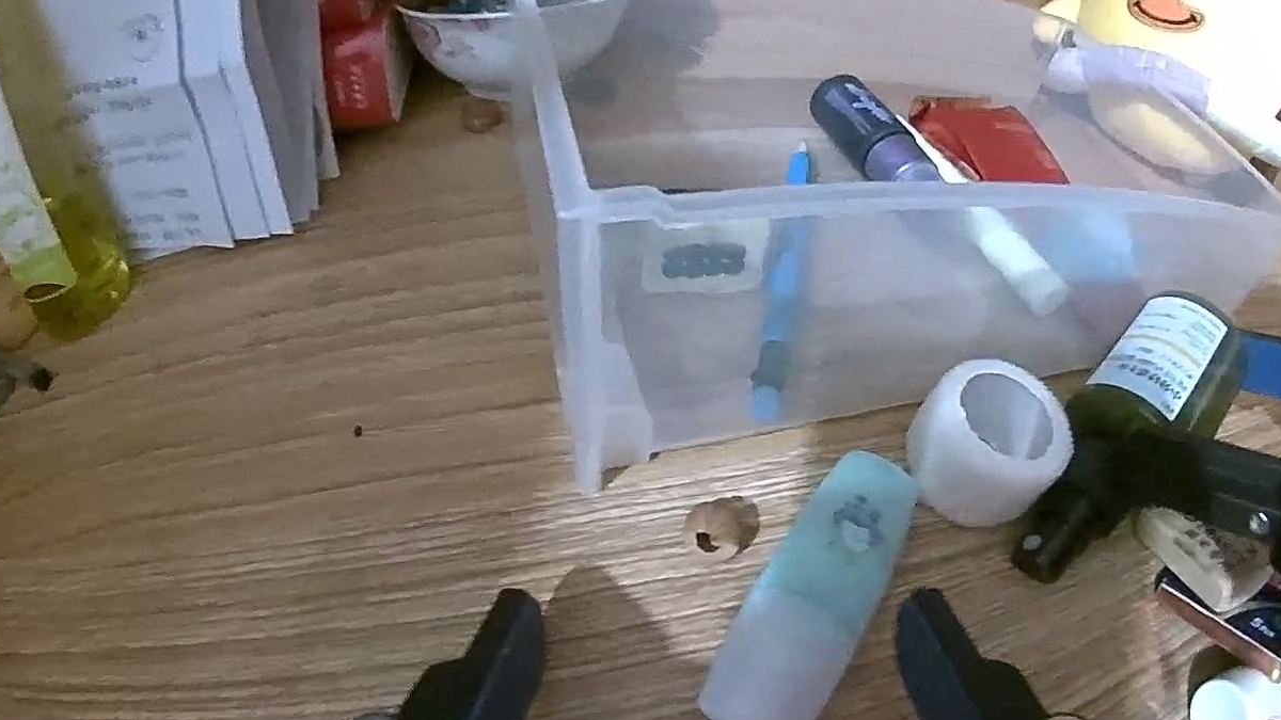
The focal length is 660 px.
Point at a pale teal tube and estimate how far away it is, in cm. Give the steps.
Pixel: (812, 598)
Edges: (761, 573), (866, 627)
Apparent span = sqrt((866 - 761)**2 + (627 - 573)**2) = 118 px
Real span ~ 2.4 cm
Depth = focal length * real span / apparent span = 660 * 2.4 / 118 = 13.4 cm
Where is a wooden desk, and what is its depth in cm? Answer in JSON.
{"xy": [241, 513], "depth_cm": 13.2}
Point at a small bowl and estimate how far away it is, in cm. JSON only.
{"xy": [469, 50], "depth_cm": 21.1}
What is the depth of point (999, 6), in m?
0.23
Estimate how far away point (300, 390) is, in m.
0.15
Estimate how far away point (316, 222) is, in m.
0.20
